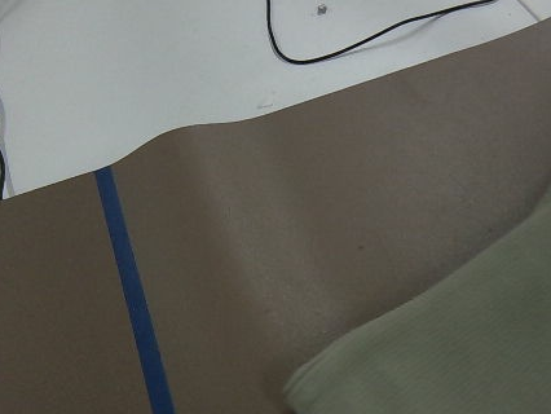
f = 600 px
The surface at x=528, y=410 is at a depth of 0.26 m.
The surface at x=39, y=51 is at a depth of 0.63 m.
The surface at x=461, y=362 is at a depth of 0.28 m.
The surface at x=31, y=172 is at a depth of 0.53 m.
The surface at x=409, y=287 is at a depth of 0.30 m.
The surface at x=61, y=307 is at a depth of 0.32 m.
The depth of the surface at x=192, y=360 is 0.30 m.
